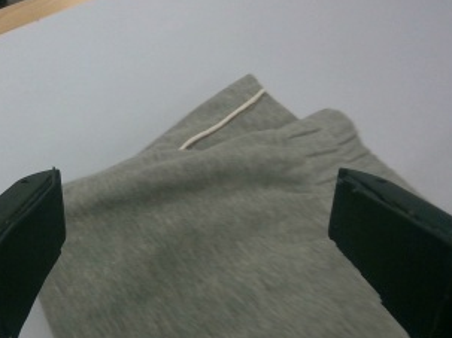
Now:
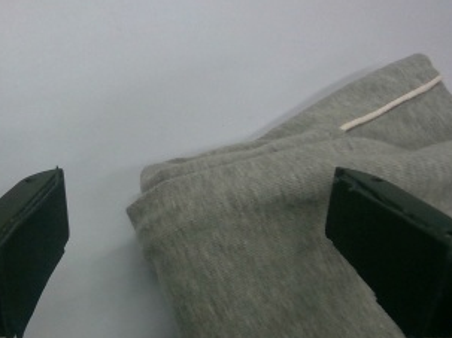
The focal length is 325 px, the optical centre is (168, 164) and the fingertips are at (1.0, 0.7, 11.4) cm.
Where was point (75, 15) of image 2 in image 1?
out of view
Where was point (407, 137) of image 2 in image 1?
[246, 138]
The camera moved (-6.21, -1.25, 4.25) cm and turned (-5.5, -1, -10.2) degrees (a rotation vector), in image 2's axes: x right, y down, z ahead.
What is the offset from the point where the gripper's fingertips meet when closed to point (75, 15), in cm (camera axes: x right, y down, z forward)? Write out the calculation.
Match in image 1: out of view, so can't triangulate
Estimated depth: about 22.5 cm
Right of the camera = (x - centre x) * depth / focal length = (75 - 168) * 22.5 / 325 = -6.4 cm
Down from the camera = (y - centre y) * depth / focal length = (15 - 164) * 22.5 / 325 = -10.3 cm
Offset = (right, down, depth) - fingertips = (-6.4, -10.3, 22.5) - (1.0, 0.7, 11.4) = (-7.4, -11.0, 11.1) cm
Between the fingers? no
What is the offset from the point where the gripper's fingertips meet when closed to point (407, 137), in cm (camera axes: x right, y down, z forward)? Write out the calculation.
Match in image 1: (246, 138)
Lens distortion: small
With the camera's turn undone = (246, 138) rotated by (5.5, 1, 10.2) degrees = (259, 121)
Shift in x = 259 - 407 = -148 px
Pixels from centre = 259 - 168 = 91 px
Depth = (focal length * move right - pixels from centre * move ahead) / shift = (325 * (-6.21) - 91 * 4.25) / (-148) = (-2018.25 - 386.75) / (-148) = -2405 / (-148) = 16.2 cm
Right of the camera = (x - centre x) * depth / focal length = (407 - 168) * 16.2 / 325 = 11.9 cm
Down from the camera = (y - centre y) * depth / focal length = (137 - 164) * 16.2 / 325 = -1.3 cm
Offset = (right, down, depth) - fingertips = (11.9, -1.3, 16.2) - (1.0, 0.7, 11.4) = (10.9, -2.0, 4.8) cm
Between the fingers? no
